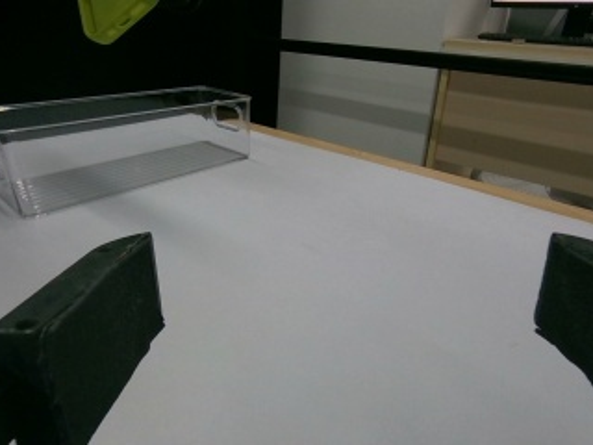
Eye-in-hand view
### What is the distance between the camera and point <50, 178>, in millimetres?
about 344 millimetres

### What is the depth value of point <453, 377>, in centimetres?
about 20.0 centimetres

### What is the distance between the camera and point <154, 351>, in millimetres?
about 214 millimetres

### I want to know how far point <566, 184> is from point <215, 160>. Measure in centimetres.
about 128.5 centimetres

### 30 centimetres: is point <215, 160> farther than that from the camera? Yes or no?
yes

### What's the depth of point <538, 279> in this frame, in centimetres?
about 27.9 centimetres

